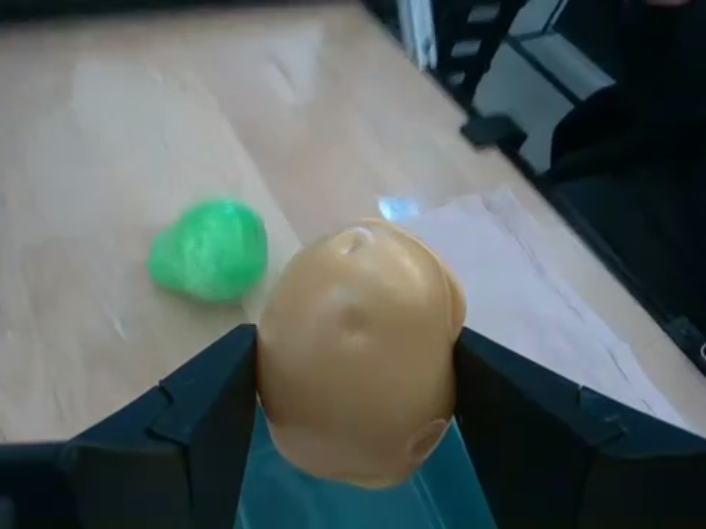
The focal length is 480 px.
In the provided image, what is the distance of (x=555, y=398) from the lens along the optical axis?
0.241 ft

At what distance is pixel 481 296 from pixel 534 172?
0.15m

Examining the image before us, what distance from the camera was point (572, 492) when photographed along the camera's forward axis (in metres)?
0.07

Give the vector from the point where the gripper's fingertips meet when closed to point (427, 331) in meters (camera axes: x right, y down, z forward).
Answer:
(0.014, -0.006, -0.010)

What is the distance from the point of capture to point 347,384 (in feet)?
0.32

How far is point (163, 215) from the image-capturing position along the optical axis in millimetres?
270

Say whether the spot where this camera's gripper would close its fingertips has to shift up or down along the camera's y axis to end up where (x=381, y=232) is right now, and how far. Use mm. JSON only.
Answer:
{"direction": "up", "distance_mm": 27}

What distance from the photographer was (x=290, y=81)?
0.37 metres

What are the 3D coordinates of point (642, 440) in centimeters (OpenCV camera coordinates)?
(3.6, 2.2, 6.1)

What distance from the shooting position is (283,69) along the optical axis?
0.38 m

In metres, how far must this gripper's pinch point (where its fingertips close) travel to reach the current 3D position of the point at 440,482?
0.13

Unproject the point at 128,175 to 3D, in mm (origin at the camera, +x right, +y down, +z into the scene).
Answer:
(-137, -54, 280)

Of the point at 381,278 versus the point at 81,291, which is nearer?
the point at 381,278

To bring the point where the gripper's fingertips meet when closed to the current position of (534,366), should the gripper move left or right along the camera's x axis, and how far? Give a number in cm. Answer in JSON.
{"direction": "right", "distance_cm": 3.1}

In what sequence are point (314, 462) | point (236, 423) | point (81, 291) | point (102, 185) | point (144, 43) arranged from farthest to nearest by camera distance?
1. point (144, 43)
2. point (102, 185)
3. point (81, 291)
4. point (314, 462)
5. point (236, 423)

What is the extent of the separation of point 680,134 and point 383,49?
500mm

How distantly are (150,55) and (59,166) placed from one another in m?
0.13

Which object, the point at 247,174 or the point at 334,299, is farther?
the point at 247,174

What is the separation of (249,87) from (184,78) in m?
0.05

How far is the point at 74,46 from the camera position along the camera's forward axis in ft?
1.10

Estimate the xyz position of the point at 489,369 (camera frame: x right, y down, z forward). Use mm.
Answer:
(24, 19, 88)

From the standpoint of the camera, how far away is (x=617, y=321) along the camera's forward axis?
30.6 cm

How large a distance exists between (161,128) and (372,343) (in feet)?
0.89

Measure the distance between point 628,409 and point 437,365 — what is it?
37 mm

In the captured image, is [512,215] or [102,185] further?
[512,215]

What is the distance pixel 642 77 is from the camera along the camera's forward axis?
73.0cm

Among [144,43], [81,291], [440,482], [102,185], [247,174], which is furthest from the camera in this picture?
[144,43]
